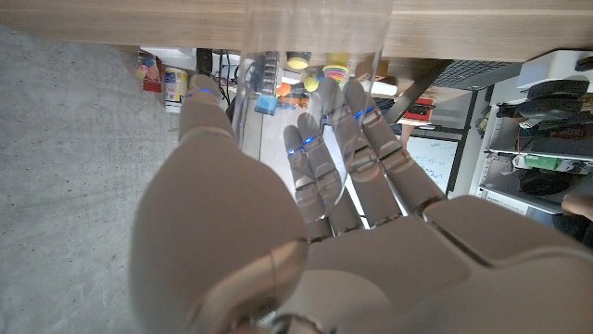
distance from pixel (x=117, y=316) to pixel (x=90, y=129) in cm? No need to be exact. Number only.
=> 86
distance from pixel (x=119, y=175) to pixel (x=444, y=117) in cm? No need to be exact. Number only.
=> 236
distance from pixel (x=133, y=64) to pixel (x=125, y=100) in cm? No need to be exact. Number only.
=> 16
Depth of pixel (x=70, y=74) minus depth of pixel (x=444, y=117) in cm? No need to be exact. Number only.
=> -109
